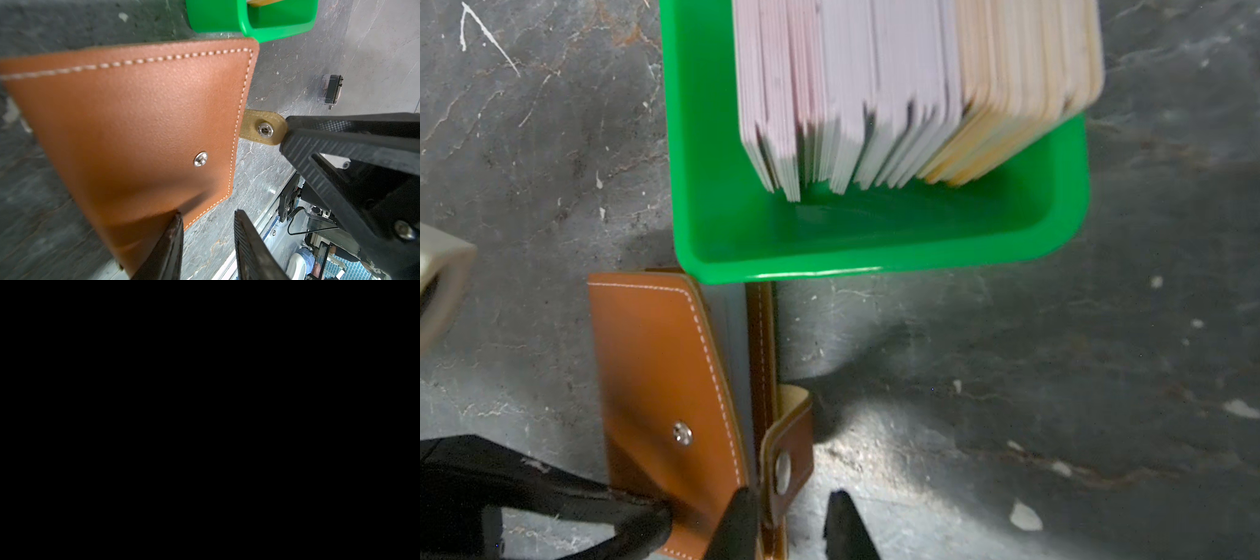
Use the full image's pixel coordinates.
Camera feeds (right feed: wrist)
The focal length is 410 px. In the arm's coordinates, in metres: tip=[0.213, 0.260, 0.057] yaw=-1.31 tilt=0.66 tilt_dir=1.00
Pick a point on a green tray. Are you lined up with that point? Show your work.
Green tray: pixel (865, 262)
Spot straight below the gripper: (851, 437)
Gap right in the image ≈ 0.016 m
Gap up in the image ≈ 0.054 m
Image right, in the arm's axes = (cos(yaw), sin(yaw)) = (cos(-1.31), sin(-1.31)) = (0.258, -0.966)
Image up, in the arm's axes = (-sin(yaw), cos(yaw)) = (0.966, 0.258)
Move = gap right × image right + gap up × image up = 0.016 × (0.258, -0.966) + 0.054 × (0.966, 0.258) = (0.056, -0.002) m
New position = tip + move = (0.213, 0.260) + (0.056, -0.002) = (0.269, 0.258) m
Length of the move = √(0.056² + (-0.002)²) = 0.056 m
Lined up (within 0.02 m)? 0.056 ≥ 0.02, so no
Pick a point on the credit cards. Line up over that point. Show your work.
Credit cards: pixel (917, 34)
Spot straight below the gripper: (851, 437)
Gap right in the image ≈ 0.031 m
Gap up in the image ≈ 0.091 m
Image right, in the arm's axes = (cos(yaw), sin(yaw)) = (cos(-1.31), sin(-1.31)) = (0.258, -0.966)
Image up, in the arm's axes = (-sin(yaw), cos(yaw)) = (0.966, 0.258)
Move = gap right × image right + gap up × image up = 0.031 × (0.258, -0.966) + 0.091 × (0.966, 0.258) = (0.096, -0.006) m
New position = tip + move = (0.213, 0.260) + (0.096, -0.006) = (0.309, 0.254) m
Length of the move = √(0.096² + (-0.006)²) = 0.096 m
Lined up before moving (within 0.02 m)? 0.096 ≥ 0.02, so no
